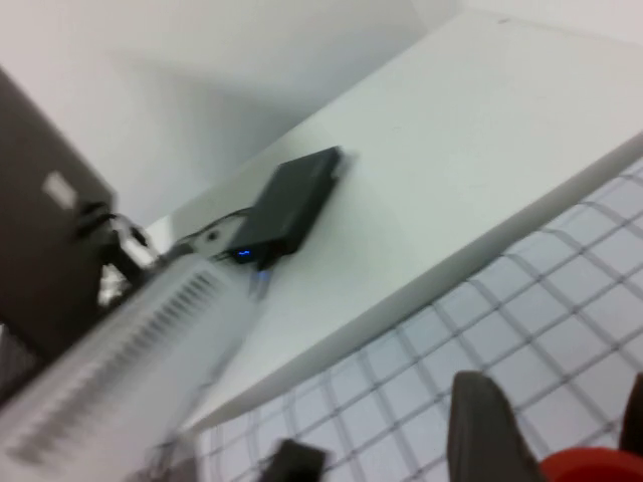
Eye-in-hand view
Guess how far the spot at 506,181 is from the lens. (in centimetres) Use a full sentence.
The distance between the lens and the spot at 506,181 is 62.9 centimetres.
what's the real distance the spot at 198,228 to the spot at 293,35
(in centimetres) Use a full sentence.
Between the spot at 198,228 and the spot at 293,35, the distance is 40.8 centimetres.
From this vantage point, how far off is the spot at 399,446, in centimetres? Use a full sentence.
The z-distance from the camera to the spot at 399,446 is 44.2 centimetres.
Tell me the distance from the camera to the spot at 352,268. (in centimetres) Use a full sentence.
The distance between the lens and the spot at 352,268 is 67.0 centimetres.
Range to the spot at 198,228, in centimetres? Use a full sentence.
The spot at 198,228 appears at a camera distance of 105.5 centimetres.
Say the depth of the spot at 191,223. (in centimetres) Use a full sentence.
Measured from the camera, the spot at 191,223 is 109.7 centimetres away.
